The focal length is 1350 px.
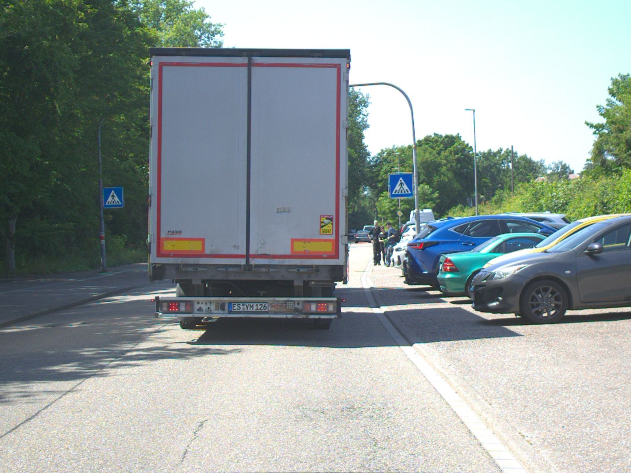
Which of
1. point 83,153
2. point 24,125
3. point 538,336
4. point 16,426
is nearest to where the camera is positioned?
point 16,426

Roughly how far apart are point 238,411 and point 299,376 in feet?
9.27

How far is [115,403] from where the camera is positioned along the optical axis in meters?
12.3

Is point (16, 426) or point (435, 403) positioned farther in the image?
point (435, 403)

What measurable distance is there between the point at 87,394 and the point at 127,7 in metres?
35.8

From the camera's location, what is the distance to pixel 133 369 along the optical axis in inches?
601

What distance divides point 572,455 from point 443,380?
16.0ft

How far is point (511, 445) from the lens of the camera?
9338 millimetres

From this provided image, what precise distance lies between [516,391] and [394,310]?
14732 mm

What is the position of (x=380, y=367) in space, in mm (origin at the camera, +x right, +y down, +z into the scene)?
(731, 1467, 15233)

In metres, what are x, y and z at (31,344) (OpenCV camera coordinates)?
(-4.21, 1.59, 20.04)

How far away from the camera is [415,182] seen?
1706 inches

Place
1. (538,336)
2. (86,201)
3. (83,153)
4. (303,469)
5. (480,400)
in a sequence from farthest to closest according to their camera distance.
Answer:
(86,201) > (83,153) > (538,336) > (480,400) > (303,469)

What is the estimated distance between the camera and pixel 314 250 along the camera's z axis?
1686cm

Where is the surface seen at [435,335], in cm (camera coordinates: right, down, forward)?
(174, 143, 1964)

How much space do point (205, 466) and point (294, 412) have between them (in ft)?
8.65

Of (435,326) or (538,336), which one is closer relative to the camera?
(538,336)

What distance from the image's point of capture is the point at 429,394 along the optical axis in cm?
1249

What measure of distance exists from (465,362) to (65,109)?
33.9 meters

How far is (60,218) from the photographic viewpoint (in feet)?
173

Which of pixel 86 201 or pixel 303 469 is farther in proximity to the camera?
pixel 86 201

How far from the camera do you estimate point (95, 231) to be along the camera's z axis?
57.6m

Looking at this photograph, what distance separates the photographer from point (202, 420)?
36.1ft
